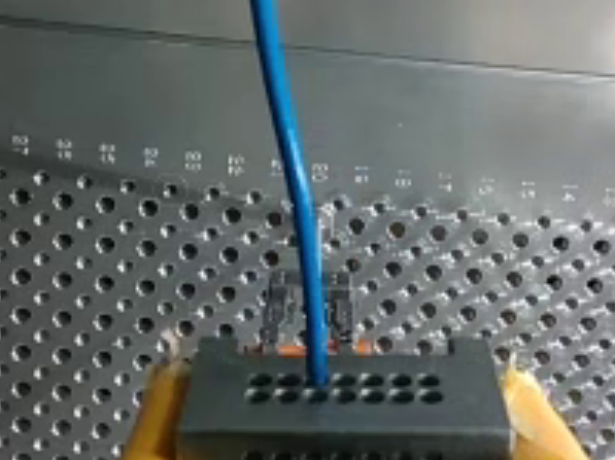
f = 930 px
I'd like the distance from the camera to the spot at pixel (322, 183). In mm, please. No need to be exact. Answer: 442 millimetres
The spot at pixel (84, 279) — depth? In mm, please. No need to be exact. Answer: 456 millimetres
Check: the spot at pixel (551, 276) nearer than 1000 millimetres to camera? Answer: yes
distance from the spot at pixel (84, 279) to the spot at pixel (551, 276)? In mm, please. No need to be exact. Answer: 230 millimetres
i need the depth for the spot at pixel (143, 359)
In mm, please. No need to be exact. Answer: 467 millimetres
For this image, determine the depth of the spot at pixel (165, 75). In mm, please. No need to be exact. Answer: 430 millimetres
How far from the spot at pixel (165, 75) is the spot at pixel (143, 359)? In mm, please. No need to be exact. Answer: 142 millimetres
